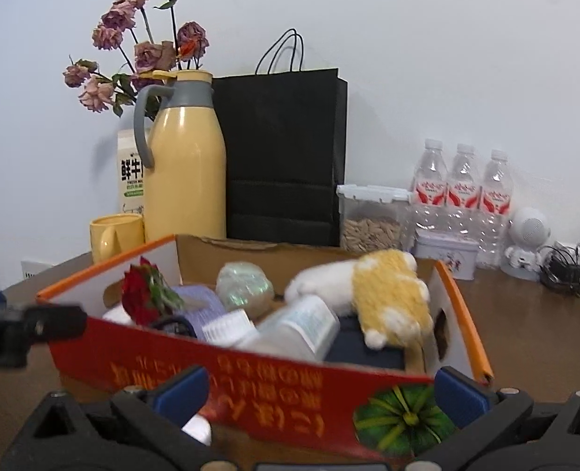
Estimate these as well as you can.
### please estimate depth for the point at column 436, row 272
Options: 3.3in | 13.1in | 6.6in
13.1in

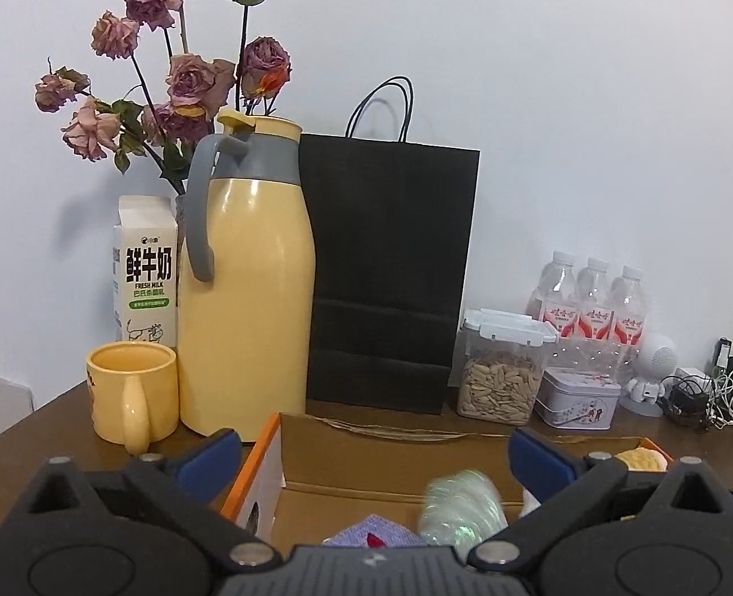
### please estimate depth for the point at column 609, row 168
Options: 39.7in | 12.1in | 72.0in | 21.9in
21.9in

